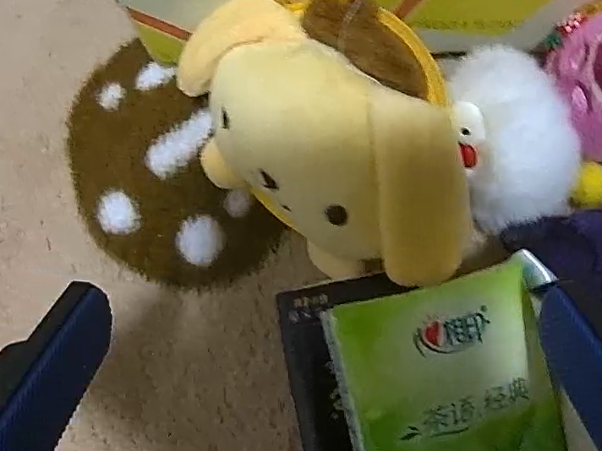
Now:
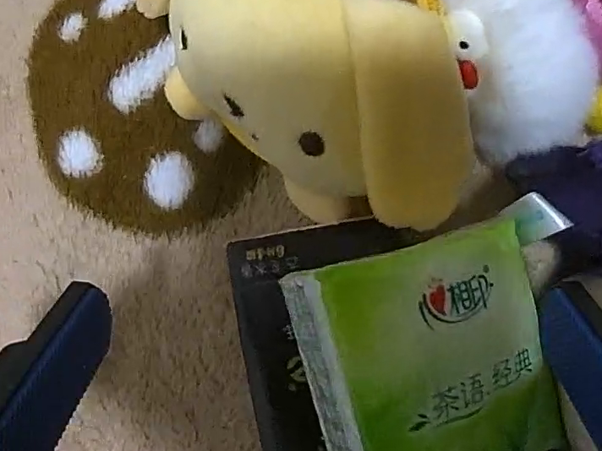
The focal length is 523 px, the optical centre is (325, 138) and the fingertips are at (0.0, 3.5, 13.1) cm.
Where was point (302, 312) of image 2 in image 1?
[330, 351]
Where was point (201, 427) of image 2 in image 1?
out of view
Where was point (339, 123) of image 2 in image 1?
[360, 198]
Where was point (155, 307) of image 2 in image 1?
[185, 352]
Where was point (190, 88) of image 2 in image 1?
[227, 161]
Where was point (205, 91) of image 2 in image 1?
[242, 166]
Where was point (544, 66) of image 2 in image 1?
[534, 150]
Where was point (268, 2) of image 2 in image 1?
[302, 94]
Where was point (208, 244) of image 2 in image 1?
[235, 298]
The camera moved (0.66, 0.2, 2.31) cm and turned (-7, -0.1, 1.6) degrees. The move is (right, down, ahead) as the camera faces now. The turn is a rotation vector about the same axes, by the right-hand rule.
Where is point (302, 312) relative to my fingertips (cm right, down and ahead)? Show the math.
Same point in image 1: (330, 351)
Lens distortion: large, but it mostly cancels out here
Corrected for the turn = (330, 351) rotated by (7, 0.1, -1.6) degrees = (336, 279)
Parallax in x = 336 - 302 = 34 px
Pixels from centre = 336 - 325 = 11 px
Depth = (focal length × move right - pixels from centre × move ahead) / parallax = (523 × 0.66 - 11 × 2.31) / 34 = (345.18 - 25.41) / 34 = 319.77 / 34 = 9.4 cm
Right of the camera ≈ -0.4 cm
Down from the camera ≈ 3.3 cm
Offset = (right, down, depth) - fingertips = (-0.4, 3.3, 9.4) - (0.0, 3.5, 13.1) = (-0.4, -0.2, -3.7) cm
Would the fingertips close on that exact spot? maybe
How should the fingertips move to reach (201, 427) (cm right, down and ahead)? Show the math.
Same point in image 1: out of view, so can't triangulate
Estimated depth ≈ 13.7 cm
Right of the camera ≈ -3.7 cm
Down from the camera ≈ 8.7 cm
Offset = (right, down, depth) - fingertips = (-3.7, 8.7, 13.7) - (0.0, 3.5, 13.1) = (-3.7, 5.2, 0.6) cm
Would the fingertips close on that exact spot? no
